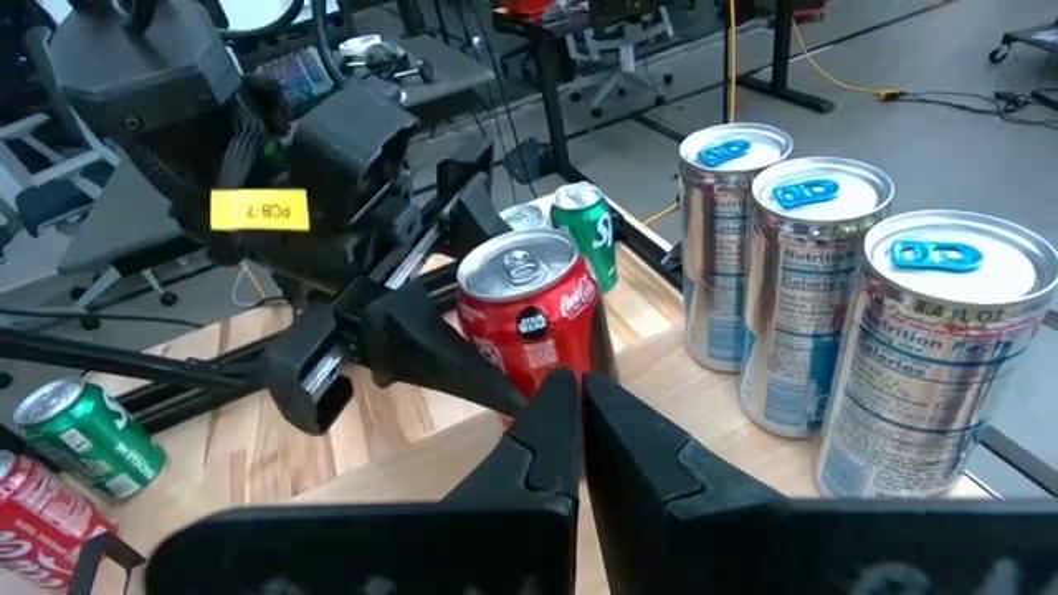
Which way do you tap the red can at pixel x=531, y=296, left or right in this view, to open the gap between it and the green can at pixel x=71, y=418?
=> Right.
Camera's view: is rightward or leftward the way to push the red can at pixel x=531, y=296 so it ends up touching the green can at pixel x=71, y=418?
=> Leftward.
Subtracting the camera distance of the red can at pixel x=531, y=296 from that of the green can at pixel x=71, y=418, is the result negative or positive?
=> Positive.
